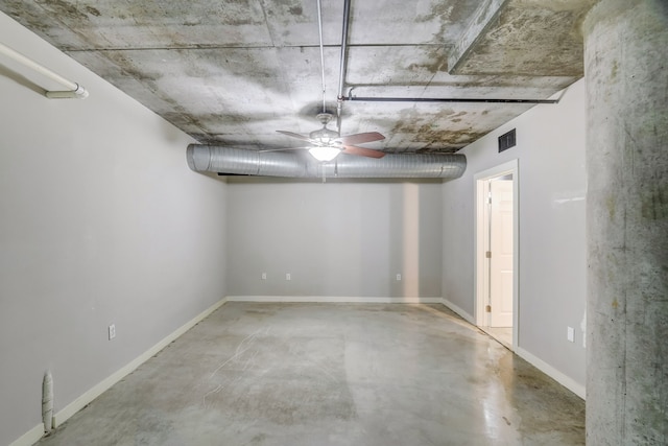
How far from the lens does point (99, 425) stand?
197cm

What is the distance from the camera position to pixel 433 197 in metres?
5.13

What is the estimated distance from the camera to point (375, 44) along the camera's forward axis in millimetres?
1864

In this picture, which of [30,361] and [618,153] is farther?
[30,361]

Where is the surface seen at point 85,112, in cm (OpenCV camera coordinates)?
(-186, -83, 218)

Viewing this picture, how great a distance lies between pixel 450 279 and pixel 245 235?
140 inches

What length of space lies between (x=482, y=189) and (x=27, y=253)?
14.5 ft

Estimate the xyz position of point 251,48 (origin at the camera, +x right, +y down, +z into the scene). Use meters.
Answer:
(-0.55, -1.15, 1.91)

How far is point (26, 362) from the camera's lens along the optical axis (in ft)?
5.74

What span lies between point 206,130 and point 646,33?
3.74m

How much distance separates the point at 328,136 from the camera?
109 inches

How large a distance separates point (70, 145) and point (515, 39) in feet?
9.82

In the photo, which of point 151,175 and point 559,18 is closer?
point 559,18

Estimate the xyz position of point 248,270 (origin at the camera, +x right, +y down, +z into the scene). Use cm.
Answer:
(-151, 83, 516)

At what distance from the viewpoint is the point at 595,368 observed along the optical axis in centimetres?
130

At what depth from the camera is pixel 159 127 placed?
314 centimetres

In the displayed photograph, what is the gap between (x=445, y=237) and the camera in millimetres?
4992

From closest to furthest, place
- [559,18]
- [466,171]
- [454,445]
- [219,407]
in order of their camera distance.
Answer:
[559,18] < [454,445] < [219,407] < [466,171]

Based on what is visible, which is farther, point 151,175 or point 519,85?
point 151,175

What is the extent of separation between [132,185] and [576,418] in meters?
4.03

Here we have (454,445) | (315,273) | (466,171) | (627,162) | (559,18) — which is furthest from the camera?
(315,273)

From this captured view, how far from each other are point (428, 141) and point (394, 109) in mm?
1382

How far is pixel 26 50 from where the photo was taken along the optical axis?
5.75 feet
